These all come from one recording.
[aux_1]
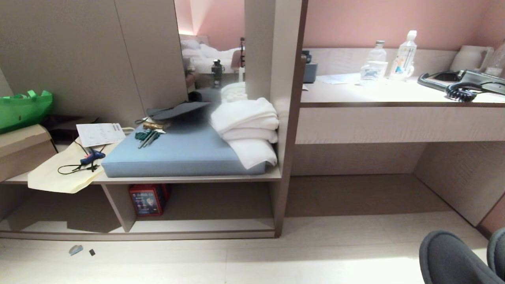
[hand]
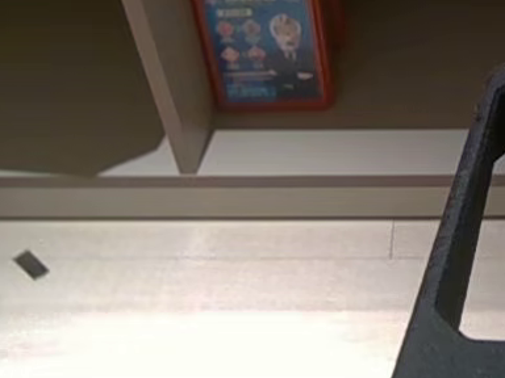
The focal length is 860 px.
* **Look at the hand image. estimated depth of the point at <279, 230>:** 100.0 cm
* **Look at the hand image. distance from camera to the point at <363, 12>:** 113.4 cm
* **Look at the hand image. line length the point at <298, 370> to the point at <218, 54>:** 35.9 cm
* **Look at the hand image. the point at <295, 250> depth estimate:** 97.4 cm
